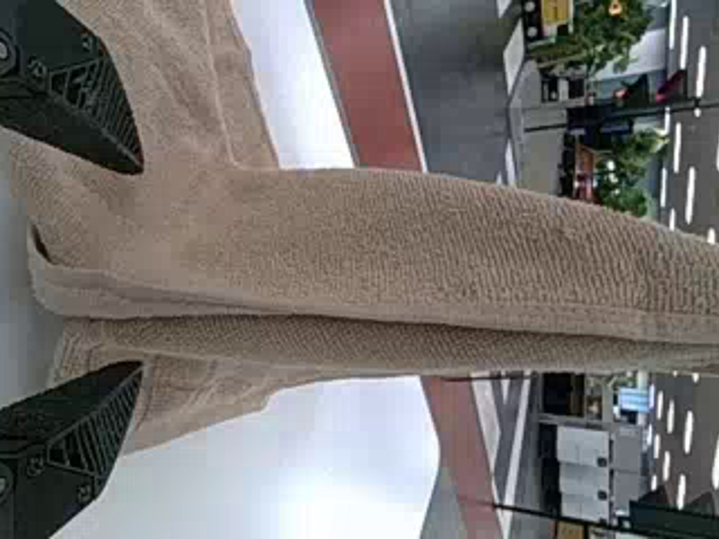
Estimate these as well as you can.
- Tell me: point [522, 88] or point [441, 389], which is nearer the camera?
- Comparing how far point [522, 88] and point [441, 389] are from the camera, the nearer is point [441, 389].
- What's the depth to point [259, 497], in m?
- Point [259, 497] is at a depth of 0.4 meters.
- Point [571, 43] closer than point [479, 97]?
- No
